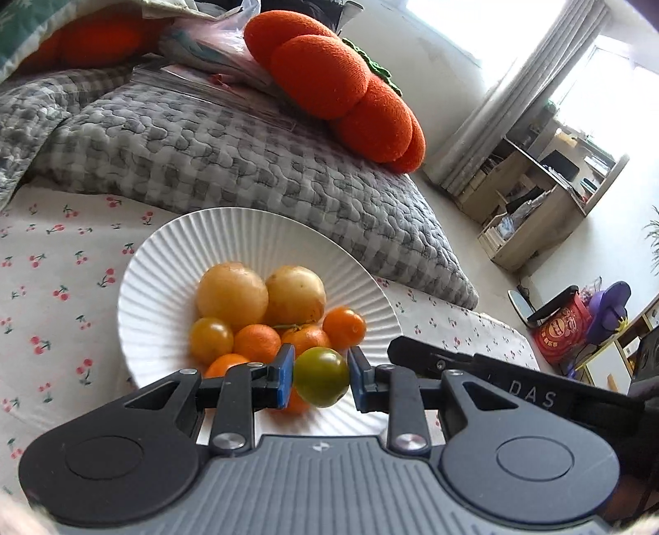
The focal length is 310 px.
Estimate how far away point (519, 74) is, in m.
1.435
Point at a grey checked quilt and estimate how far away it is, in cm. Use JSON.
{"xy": [87, 131], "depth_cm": 20.6}
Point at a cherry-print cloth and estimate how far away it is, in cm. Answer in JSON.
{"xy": [67, 247], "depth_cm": 18.9}
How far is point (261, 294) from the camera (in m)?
0.207
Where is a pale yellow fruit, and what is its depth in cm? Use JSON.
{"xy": [232, 294], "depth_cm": 19.2}
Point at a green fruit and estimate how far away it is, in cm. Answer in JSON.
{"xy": [321, 376], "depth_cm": 13.1}
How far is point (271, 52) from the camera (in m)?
0.324
